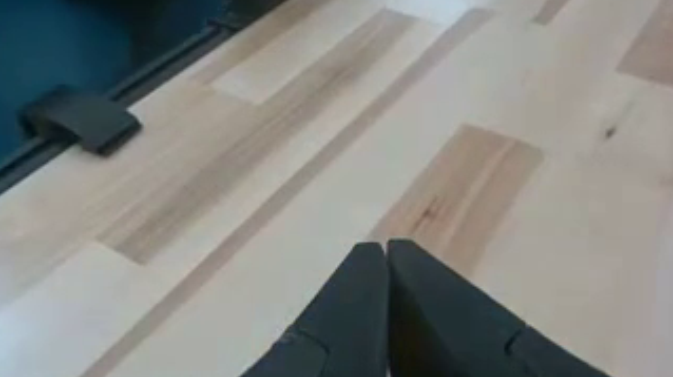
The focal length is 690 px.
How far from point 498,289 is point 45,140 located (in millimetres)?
205

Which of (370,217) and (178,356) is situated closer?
(178,356)

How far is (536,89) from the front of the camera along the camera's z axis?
1.055 ft

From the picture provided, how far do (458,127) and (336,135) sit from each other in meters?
0.054

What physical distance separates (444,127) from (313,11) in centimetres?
12.8

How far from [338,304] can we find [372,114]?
0.235m

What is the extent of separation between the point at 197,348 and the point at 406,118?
0.142m

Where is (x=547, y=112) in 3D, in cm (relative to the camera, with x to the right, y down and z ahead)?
(9.4, -3.4, 30.7)

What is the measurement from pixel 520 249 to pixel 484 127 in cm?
7.2

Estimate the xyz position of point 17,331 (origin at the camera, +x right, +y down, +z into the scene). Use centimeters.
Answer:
(-10.6, 4.7, 22.7)

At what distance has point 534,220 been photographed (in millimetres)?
258

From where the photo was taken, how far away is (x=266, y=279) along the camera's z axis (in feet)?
0.792

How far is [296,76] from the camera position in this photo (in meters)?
0.337

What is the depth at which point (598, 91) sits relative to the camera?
1.044ft

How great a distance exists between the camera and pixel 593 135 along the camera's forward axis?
0.294m

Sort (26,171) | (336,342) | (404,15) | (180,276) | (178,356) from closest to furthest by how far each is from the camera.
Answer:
(336,342) < (178,356) < (180,276) < (26,171) < (404,15)

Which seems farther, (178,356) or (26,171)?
(26,171)

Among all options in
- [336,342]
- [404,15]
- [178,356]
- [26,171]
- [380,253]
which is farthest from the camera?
[404,15]

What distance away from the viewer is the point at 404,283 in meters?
0.088

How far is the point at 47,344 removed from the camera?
223mm

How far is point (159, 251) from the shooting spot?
0.252 m

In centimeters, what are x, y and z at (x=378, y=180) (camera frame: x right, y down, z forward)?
(1.7, -0.4, 27.9)

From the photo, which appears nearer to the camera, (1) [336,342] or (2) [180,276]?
(1) [336,342]
